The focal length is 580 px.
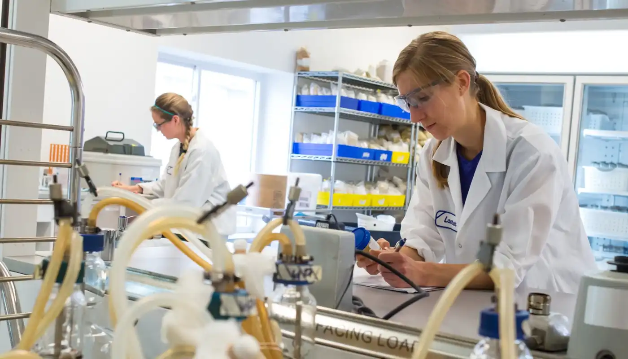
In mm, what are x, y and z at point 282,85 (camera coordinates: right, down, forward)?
(-310, -918, 5723)

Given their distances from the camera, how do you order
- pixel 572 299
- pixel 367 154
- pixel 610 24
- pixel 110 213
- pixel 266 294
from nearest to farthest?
pixel 266 294, pixel 572 299, pixel 110 213, pixel 610 24, pixel 367 154

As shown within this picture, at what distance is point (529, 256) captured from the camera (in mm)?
1463

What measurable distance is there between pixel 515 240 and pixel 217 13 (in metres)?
0.92

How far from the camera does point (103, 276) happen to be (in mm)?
1129

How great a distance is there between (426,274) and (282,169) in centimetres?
438

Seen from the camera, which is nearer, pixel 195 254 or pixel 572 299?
pixel 195 254

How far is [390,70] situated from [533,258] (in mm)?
4956

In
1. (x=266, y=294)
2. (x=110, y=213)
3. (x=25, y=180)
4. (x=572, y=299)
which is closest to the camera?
(x=266, y=294)

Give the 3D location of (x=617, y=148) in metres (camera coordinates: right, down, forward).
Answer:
(2.65, -0.27, 5.10)

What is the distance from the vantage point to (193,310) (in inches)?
22.6

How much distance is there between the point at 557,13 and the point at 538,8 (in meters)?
0.06

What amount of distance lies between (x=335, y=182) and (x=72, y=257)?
490 cm

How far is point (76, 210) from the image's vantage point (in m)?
0.72

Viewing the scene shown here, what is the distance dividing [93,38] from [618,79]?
4195 millimetres

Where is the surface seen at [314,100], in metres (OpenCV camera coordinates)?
(0.00, -0.74, 5.48)

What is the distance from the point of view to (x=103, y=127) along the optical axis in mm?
4109

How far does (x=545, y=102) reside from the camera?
5.53 metres

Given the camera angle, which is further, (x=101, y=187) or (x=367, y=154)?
(x=367, y=154)

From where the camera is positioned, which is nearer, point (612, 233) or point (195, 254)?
point (195, 254)

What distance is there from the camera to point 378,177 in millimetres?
6438

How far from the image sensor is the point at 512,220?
1.46m

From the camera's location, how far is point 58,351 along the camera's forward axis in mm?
746
